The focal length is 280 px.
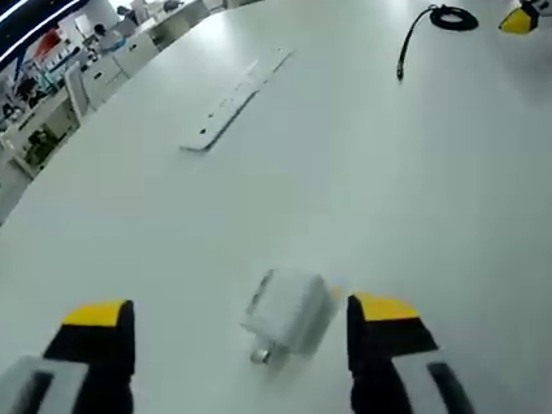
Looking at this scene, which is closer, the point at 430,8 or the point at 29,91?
the point at 430,8

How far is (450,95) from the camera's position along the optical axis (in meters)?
0.24

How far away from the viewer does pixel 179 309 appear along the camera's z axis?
0.687ft

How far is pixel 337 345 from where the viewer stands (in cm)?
15.9

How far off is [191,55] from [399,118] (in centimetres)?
61.3

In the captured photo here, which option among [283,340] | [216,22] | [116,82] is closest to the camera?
[283,340]

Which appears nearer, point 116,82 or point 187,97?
point 187,97

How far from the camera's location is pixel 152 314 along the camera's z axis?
0.21 m

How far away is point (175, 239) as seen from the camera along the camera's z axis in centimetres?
25.8

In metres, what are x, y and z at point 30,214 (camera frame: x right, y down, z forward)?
(-0.556, 0.039, 0.443)

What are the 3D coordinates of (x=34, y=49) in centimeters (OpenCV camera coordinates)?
(-475.4, -304.7, 315.9)

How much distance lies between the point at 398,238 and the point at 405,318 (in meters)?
0.10

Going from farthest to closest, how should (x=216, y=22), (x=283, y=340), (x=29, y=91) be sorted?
(x=29, y=91), (x=216, y=22), (x=283, y=340)

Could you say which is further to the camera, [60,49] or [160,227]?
[60,49]

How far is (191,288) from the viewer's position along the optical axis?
0.720 feet

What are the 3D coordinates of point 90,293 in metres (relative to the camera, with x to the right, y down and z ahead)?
(-0.205, 0.107, 0.249)

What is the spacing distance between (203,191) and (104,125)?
0.47 m

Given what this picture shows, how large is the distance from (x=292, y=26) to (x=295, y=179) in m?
0.45

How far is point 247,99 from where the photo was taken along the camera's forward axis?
14.57 inches

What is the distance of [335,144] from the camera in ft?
0.86

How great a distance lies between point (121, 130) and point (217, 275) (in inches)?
17.20

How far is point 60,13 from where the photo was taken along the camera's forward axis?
3.35 metres

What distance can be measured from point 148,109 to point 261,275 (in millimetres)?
457
